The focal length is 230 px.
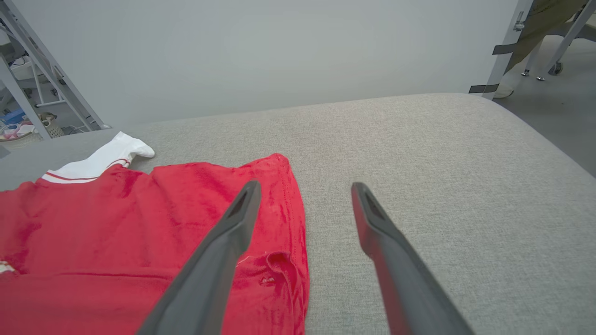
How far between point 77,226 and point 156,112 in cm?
54.5

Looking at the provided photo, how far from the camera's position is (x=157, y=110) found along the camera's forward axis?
71.4 centimetres

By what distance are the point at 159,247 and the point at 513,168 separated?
0.40m

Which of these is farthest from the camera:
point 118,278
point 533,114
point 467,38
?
point 533,114

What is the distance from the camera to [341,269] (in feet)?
0.65

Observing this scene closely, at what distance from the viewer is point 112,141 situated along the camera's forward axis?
39.7 cm

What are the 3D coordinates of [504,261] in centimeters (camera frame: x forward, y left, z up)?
(18.7, -17.7, -8.1)

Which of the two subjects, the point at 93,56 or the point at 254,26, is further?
the point at 93,56

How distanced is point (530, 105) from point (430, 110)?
1209mm

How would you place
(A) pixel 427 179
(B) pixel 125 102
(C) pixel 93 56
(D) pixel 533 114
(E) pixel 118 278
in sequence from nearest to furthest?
(E) pixel 118 278 → (A) pixel 427 179 → (C) pixel 93 56 → (B) pixel 125 102 → (D) pixel 533 114

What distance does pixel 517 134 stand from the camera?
314 millimetres

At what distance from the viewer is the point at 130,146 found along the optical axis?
1.195 feet

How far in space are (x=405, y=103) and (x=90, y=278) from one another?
19.48 inches

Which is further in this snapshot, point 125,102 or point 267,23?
point 125,102

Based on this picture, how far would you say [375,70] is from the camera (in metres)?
0.55

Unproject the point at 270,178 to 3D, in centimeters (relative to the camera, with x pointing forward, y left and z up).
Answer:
(26.9, 3.1, -1.5)

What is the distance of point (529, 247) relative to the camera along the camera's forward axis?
193mm

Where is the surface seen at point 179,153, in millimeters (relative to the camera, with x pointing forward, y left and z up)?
(351, 182, 19)

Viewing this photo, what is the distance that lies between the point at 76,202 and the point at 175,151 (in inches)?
5.63

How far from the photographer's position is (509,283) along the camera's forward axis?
0.573 ft

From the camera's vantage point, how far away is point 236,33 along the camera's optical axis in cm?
52.9

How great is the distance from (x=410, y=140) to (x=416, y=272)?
0.940 ft

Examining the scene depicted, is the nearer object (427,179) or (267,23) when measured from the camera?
(427,179)
